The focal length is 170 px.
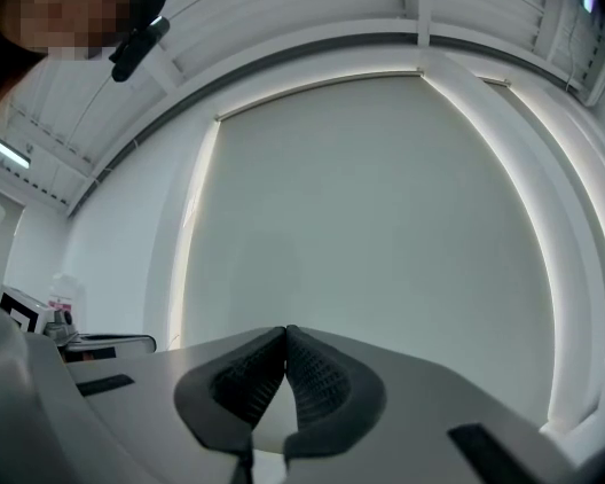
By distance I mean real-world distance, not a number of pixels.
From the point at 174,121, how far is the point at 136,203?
88.7 centimetres

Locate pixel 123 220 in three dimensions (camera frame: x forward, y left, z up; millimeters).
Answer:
(873, 1293, 150)

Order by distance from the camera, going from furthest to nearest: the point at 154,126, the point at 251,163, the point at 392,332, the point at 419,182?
the point at 154,126, the point at 251,163, the point at 419,182, the point at 392,332

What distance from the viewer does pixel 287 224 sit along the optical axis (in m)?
0.706

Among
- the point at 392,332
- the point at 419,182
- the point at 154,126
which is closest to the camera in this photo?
the point at 392,332

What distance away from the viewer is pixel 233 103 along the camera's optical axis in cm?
106.9

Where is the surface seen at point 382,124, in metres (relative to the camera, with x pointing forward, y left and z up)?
(0.785, -0.437, 0.618)

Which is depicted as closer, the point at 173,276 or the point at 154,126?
the point at 173,276

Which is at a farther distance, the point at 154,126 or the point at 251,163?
the point at 154,126

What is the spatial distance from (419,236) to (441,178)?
12.16 inches

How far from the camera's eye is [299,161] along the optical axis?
2.658ft

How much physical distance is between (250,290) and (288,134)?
0.861 metres

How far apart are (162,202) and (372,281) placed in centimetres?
109.8

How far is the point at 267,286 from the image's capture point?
633 mm

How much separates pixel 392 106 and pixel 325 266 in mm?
1020

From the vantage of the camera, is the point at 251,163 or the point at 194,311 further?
the point at 251,163

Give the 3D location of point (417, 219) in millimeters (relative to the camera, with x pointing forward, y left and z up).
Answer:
(595, -434, 81)

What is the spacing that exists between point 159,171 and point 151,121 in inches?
31.76

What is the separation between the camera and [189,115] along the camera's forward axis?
3.487ft

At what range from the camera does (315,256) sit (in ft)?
2.087

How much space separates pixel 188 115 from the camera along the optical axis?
1071mm

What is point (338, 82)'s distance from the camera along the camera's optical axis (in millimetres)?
987

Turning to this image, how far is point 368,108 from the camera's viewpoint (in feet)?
2.784
